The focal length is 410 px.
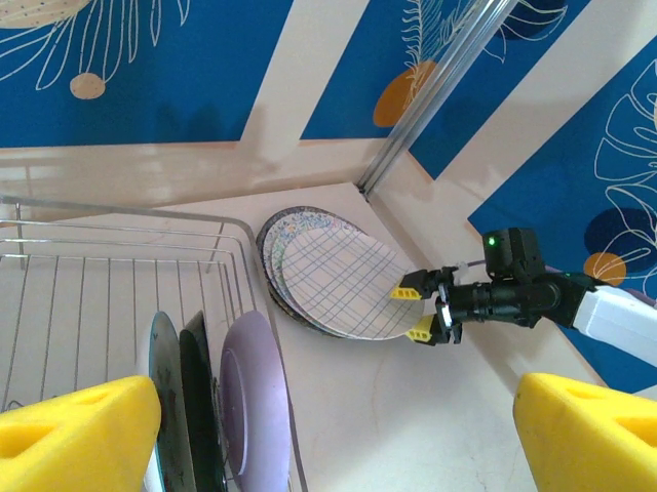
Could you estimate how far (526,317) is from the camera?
520 millimetres

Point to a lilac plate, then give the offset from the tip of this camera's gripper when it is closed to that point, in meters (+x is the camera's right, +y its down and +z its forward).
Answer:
(252,405), offset (-0.069, 0.105, 0.258)

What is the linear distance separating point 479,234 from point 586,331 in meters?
0.38

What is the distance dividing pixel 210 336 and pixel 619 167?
677mm

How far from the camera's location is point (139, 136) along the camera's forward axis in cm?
54.8

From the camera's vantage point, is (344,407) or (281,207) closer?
(344,407)

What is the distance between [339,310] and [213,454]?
371 millimetres

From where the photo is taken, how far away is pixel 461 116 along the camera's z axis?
810 millimetres

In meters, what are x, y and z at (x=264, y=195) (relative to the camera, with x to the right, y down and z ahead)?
(-0.128, -0.099, 0.798)

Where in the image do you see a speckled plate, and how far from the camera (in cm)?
(269, 241), 68.2 cm

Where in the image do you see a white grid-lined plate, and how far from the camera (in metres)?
[339, 282], 0.698 metres

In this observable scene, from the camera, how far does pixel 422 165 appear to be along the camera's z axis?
899mm

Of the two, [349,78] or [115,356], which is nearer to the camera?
[115,356]

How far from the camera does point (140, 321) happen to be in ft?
1.69

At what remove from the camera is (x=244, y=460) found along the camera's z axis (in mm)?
354

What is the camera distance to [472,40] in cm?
74.2

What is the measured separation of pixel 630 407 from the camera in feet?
0.23

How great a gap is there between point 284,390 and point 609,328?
1.212 feet

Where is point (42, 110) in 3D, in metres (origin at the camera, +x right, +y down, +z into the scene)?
(-0.322, -0.152, 0.449)

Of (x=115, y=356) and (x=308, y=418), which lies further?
(x=308, y=418)
